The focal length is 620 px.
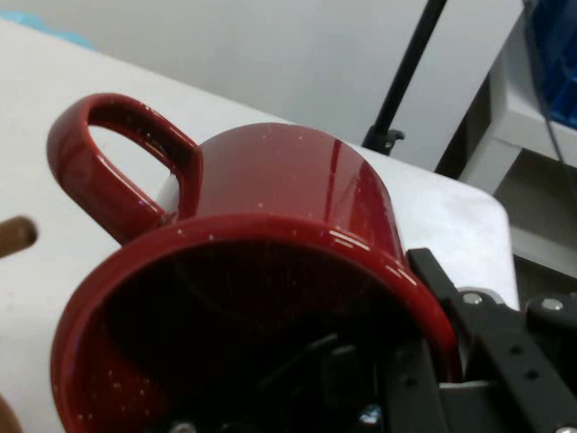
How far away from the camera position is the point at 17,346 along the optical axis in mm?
338

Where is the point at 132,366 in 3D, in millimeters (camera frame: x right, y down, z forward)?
(-43, 41, 173)

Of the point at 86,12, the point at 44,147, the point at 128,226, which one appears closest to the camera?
the point at 128,226

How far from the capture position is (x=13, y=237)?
0.556 feet

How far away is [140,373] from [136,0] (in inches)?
33.62

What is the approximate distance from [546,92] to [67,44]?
0.731 metres

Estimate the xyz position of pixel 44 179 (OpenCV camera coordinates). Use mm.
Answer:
(-165, -25, 432)

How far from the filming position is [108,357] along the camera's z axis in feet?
0.539

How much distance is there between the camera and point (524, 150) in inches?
55.29

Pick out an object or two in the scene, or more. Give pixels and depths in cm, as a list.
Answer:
- mug (254,307): 20.9 cm

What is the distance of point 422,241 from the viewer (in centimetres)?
50.1

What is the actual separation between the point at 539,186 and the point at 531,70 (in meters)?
0.330

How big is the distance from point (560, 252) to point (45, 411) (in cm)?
104.8

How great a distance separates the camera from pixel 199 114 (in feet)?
1.768

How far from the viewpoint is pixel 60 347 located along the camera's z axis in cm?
13.5

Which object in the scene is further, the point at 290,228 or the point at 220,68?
the point at 220,68

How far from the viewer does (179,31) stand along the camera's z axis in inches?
37.54

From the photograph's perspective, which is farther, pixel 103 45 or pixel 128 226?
pixel 103 45
